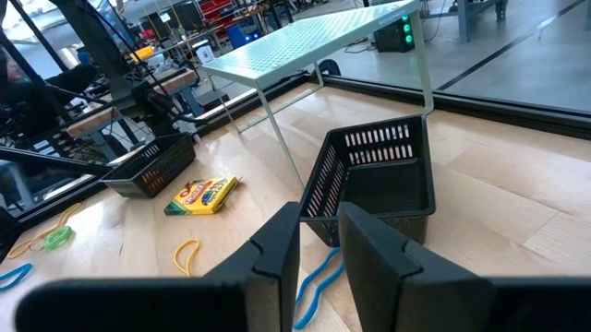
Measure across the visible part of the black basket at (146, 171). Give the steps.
True size ~ 16.0 cm
Edges: (120, 193), (191, 140)
Size in pixels = sqrt((191 - 120)**2 + (193 - 140)**2) = 89 px
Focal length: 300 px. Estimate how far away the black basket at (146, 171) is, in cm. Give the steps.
Depth = focal length * true size / size in pixels = 300 * 16.0 / 89 = 53.9 cm
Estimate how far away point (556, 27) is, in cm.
252.2
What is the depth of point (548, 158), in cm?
28.4
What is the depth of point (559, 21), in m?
2.59
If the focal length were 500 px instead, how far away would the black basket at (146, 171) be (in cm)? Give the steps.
Depth = focal length * true size / size in pixels = 500 * 16.0 / 89 = 89.9 cm
